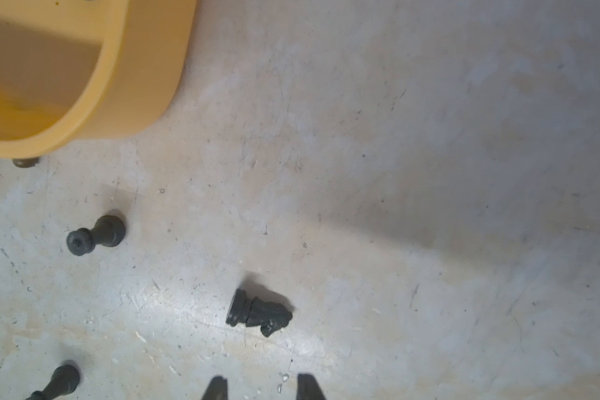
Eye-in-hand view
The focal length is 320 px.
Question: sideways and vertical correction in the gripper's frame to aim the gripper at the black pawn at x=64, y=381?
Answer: left 12.2 centimeters, down 9.0 centimeters

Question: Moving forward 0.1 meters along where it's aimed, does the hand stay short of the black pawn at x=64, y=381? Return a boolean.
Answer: false

